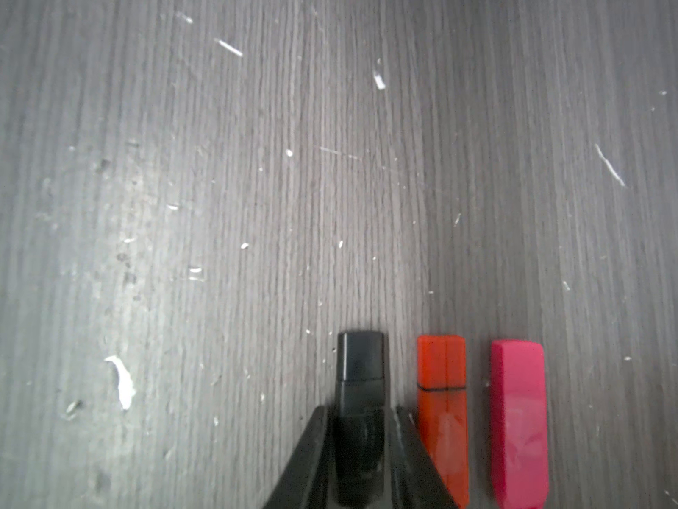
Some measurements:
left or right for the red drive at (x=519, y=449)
right
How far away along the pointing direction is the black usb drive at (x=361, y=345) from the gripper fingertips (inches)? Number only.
0.4
